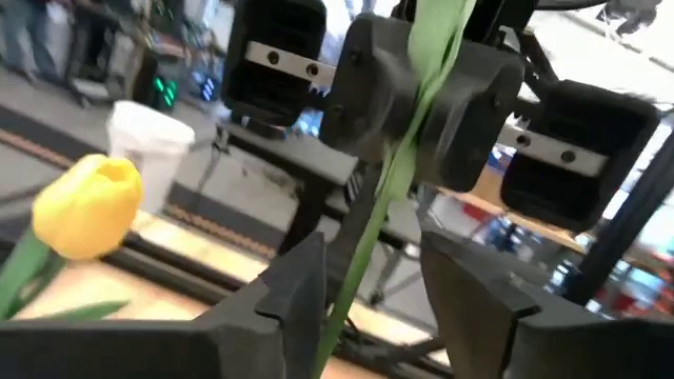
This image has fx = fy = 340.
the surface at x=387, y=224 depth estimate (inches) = 44.7
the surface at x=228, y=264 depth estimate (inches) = 25.1
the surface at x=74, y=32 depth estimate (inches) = 130.7
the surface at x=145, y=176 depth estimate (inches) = 80.1
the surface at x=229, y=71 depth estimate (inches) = 6.2
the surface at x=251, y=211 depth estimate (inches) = 112.9
